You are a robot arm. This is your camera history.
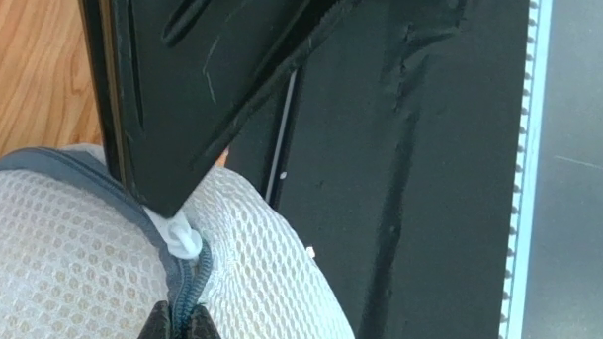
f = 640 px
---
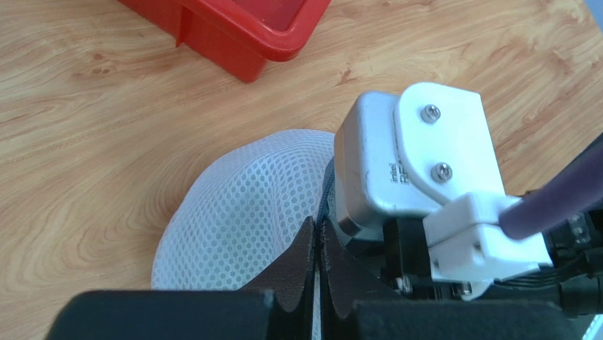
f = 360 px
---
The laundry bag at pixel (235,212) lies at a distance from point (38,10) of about 21.0 centimetres.
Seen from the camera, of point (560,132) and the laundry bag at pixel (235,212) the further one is point (560,132).
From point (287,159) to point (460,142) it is 7.0 centimetres.
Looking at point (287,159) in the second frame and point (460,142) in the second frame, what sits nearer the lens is point (460,142) in the second frame.
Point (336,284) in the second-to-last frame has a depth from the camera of 29.4 centimetres.
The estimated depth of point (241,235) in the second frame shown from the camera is 15.7 centimetres.
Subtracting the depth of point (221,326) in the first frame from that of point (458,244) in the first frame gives 17.8 centimetres.
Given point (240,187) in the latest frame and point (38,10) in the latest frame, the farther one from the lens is point (38,10) in the latest frame.
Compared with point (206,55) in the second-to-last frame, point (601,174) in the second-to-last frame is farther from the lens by 23.7 centimetres.
